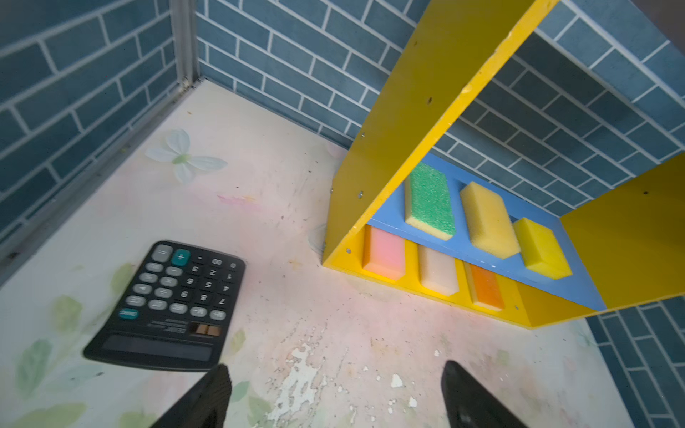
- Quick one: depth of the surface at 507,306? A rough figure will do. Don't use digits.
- fifty-four centimetres
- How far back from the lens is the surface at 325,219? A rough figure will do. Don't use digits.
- forty-six centimetres
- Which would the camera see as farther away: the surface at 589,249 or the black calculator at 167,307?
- the surface at 589,249
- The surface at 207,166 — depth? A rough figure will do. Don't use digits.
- forty-two centimetres
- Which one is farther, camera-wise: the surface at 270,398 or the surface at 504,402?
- the surface at 504,402
